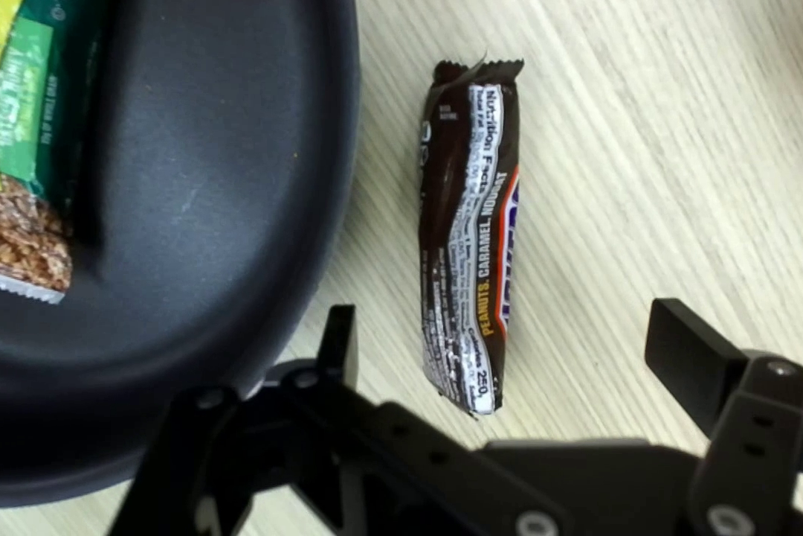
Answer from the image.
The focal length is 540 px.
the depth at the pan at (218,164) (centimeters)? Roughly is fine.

Looks like 21 cm.

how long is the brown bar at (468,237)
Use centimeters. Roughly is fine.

I'd say 12 cm.

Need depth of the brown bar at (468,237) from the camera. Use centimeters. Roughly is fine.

It's 19 cm away.

